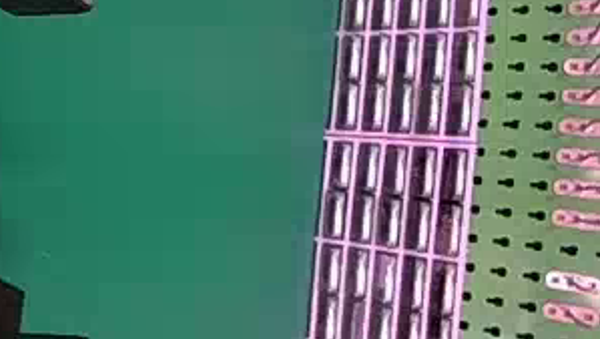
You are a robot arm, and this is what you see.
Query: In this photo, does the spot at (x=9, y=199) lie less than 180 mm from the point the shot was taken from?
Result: no
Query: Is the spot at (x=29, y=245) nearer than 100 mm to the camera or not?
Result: no
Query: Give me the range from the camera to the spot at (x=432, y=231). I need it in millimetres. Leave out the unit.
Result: 618
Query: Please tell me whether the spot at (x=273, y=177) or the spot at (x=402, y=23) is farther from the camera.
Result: spot at (x=402, y=23)
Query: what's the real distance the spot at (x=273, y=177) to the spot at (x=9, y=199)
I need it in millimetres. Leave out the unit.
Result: 332
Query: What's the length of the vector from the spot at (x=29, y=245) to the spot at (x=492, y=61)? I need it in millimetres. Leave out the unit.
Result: 746
